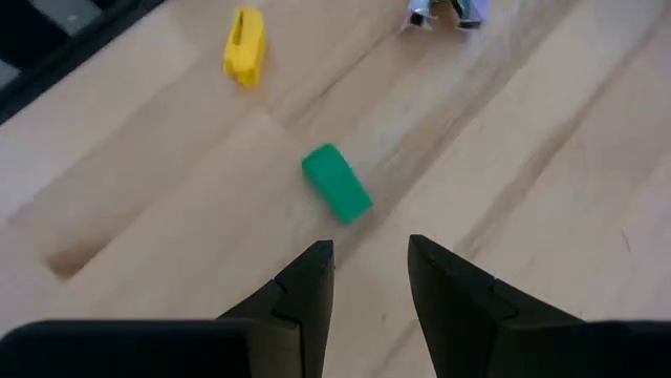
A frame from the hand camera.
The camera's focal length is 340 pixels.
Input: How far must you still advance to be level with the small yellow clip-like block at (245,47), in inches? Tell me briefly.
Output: Approximately 3.9 in.
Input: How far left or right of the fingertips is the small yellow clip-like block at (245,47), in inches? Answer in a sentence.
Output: It comes to 2.3 in to the left.
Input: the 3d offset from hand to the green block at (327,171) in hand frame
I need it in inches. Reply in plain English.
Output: Should be 0.6 in to the left, 0.3 in up and 2.3 in forward.
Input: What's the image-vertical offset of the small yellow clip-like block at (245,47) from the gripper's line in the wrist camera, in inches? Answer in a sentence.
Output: Moving 2.5 in up aligns it.
